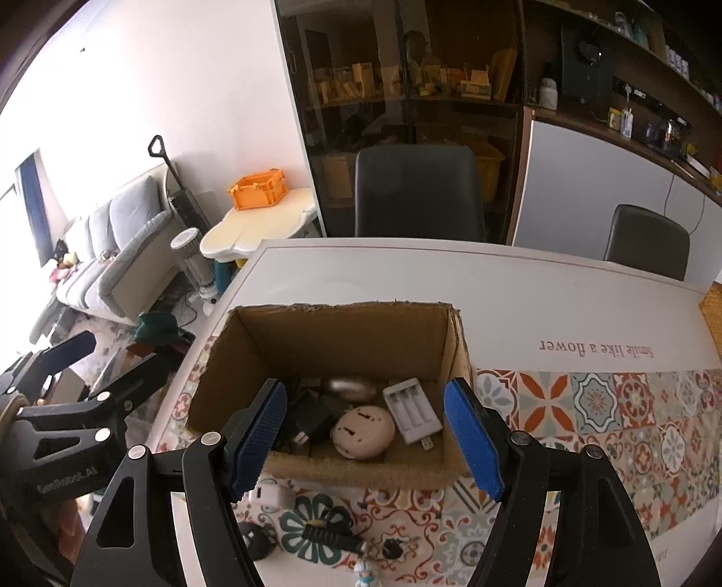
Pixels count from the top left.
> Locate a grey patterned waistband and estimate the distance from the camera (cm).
grey patterned waistband not found
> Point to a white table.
497,289
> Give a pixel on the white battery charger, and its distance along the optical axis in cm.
412,410, 32 cm
